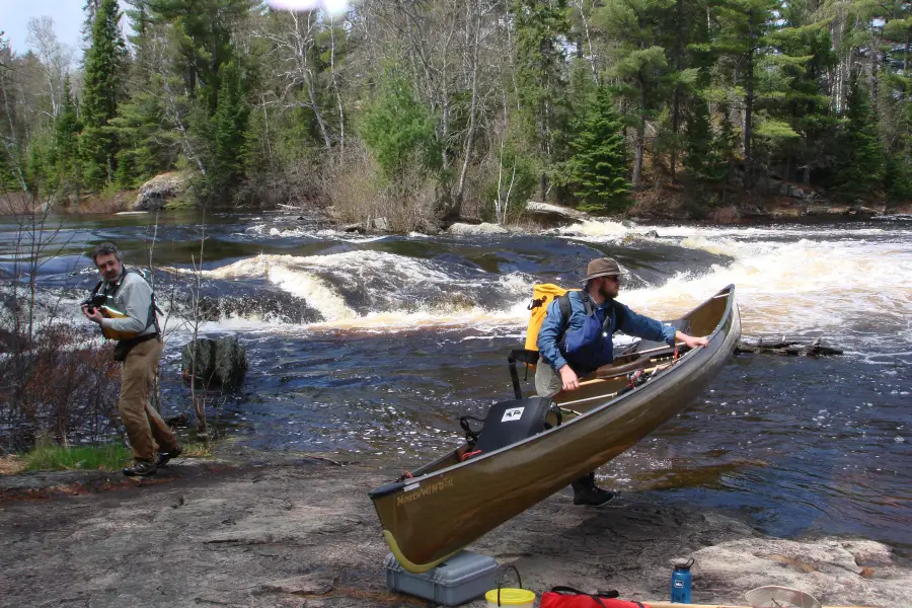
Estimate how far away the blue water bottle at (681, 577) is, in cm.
362.7
